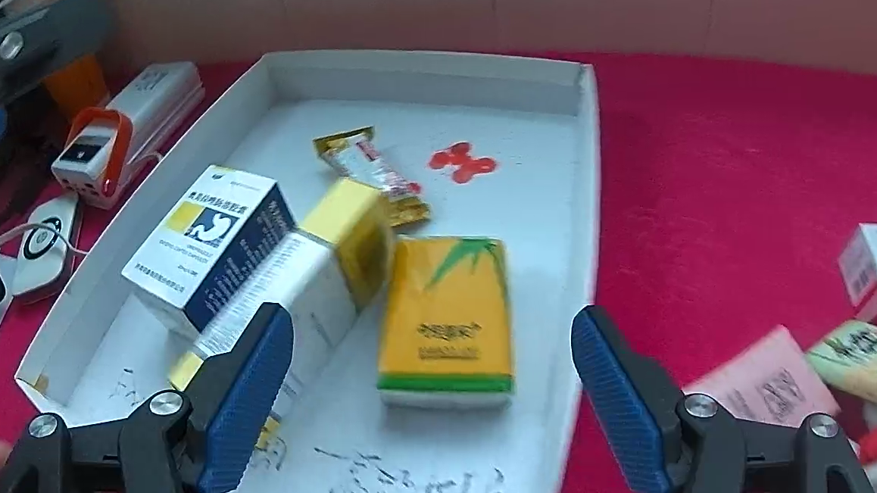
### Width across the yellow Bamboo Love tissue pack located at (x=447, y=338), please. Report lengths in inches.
approximately 1.9 inches

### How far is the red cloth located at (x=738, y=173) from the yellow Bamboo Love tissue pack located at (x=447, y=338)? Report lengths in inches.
approximately 8.4 inches

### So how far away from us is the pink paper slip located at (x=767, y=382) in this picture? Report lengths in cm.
approximately 13.0 centimetres

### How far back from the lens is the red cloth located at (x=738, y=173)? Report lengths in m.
approximately 0.248 metres

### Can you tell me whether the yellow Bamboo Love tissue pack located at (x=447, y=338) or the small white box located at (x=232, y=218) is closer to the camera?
the yellow Bamboo Love tissue pack

